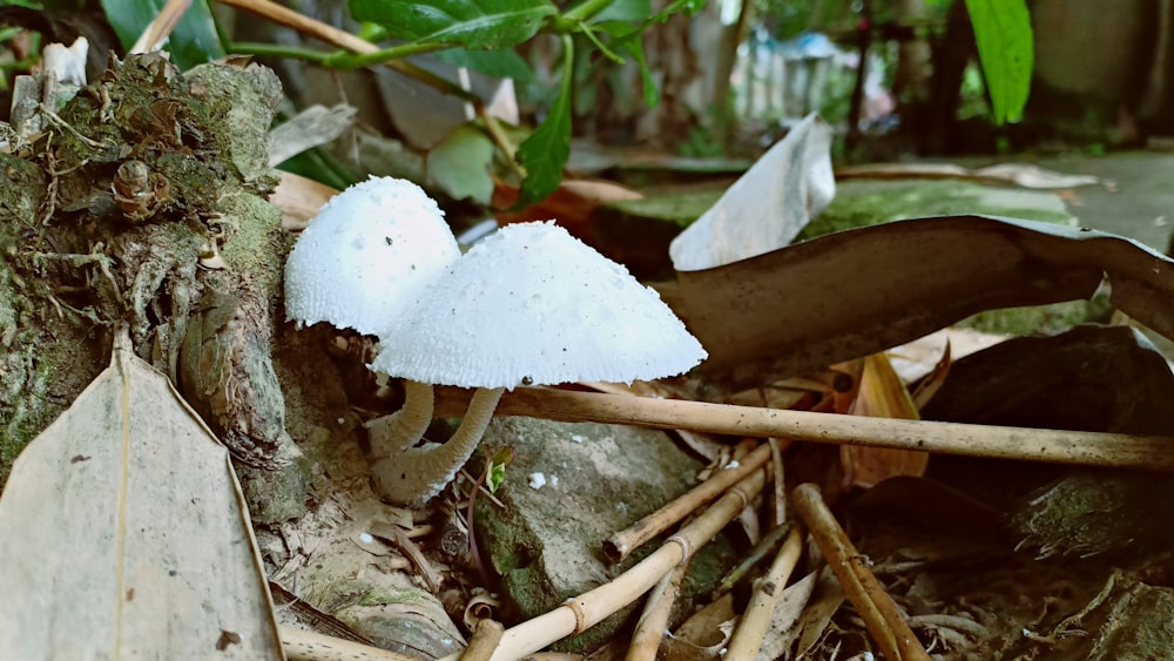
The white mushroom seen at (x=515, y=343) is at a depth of 14.6cm.
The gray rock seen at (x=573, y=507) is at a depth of 18.2cm.
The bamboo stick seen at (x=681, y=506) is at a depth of 18.2cm.
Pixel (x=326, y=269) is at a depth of 15.9cm.
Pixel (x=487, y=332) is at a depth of 14.7cm.
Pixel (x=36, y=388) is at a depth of 15.3cm.
